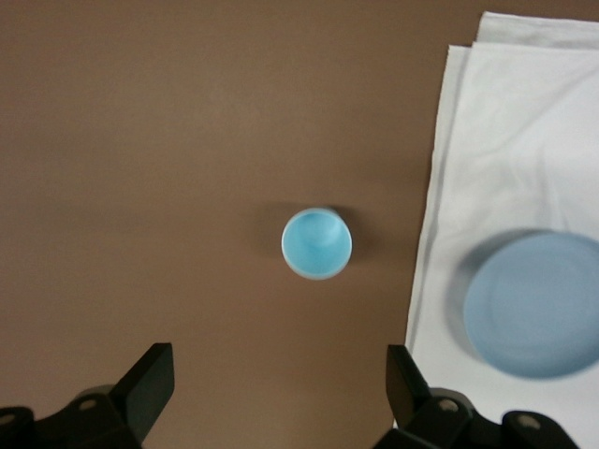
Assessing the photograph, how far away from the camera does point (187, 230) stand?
0.491 meters

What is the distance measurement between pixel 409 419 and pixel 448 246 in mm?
388

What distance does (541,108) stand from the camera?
0.416 meters

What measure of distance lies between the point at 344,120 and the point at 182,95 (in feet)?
0.671

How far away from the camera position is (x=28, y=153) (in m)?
0.488

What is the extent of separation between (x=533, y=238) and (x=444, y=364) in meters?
0.204

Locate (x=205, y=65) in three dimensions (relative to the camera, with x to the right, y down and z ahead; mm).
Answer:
(-119, -199, 442)

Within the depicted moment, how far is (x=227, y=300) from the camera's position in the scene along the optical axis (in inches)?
20.01

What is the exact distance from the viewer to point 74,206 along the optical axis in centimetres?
49.9

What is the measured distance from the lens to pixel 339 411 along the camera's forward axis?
529 mm

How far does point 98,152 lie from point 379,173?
14.53 inches

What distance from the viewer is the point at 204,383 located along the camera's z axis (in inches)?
21.29

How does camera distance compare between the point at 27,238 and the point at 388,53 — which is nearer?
the point at 388,53

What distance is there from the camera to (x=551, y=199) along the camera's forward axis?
0.436 metres

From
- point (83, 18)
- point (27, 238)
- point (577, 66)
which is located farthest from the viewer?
point (27, 238)

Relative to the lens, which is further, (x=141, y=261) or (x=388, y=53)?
(x=141, y=261)

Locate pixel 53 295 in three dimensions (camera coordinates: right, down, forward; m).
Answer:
(-0.368, 0.099, 0.532)
